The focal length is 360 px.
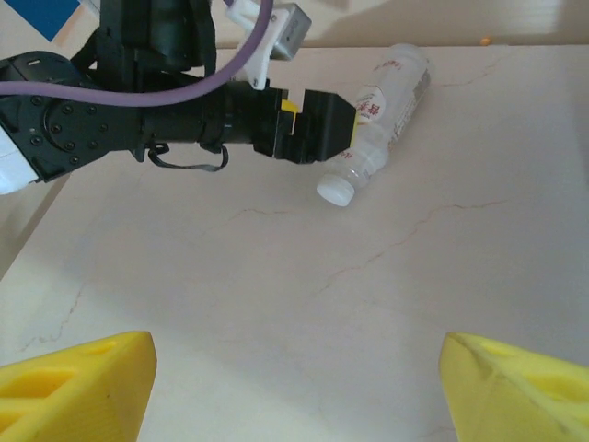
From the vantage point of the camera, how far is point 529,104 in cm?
39.8

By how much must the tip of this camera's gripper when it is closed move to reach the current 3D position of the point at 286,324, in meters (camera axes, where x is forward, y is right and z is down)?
(0.297, -0.008, 0.078)

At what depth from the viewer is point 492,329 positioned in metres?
0.319

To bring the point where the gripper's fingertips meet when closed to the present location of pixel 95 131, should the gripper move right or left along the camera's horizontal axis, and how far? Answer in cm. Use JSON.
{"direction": "left", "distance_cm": 13.2}

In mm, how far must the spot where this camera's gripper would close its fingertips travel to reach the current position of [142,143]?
230

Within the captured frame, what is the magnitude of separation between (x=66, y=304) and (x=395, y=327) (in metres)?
0.467

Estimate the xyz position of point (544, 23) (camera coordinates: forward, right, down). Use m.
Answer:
(0.424, 0.297, -0.233)

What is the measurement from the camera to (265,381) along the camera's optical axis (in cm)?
37.3

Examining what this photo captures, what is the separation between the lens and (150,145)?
0.934 feet

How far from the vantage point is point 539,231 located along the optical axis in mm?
339

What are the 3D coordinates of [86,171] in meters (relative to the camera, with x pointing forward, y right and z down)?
(0.655, -0.375, -0.090)

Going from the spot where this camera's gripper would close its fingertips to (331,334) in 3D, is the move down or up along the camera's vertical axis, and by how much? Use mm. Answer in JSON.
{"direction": "down", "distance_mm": 82}

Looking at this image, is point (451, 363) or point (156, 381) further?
point (156, 381)

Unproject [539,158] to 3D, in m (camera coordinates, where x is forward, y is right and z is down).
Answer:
(0.368, 0.254, -0.064)

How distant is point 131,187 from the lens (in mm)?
587

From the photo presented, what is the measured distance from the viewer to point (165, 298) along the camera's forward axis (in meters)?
0.465

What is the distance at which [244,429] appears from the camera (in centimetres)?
35.9

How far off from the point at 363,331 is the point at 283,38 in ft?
0.924

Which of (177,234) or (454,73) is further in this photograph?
(177,234)

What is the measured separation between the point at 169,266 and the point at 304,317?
0.207m

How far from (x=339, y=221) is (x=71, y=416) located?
0.373 m

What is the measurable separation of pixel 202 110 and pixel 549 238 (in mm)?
331

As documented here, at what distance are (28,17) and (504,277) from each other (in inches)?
31.80

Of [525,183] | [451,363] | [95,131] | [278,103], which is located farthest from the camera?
[525,183]

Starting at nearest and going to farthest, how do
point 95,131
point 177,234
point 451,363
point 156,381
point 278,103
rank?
point 451,363 < point 95,131 < point 278,103 < point 156,381 < point 177,234

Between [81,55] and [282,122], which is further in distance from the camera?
[282,122]

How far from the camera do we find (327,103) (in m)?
0.303
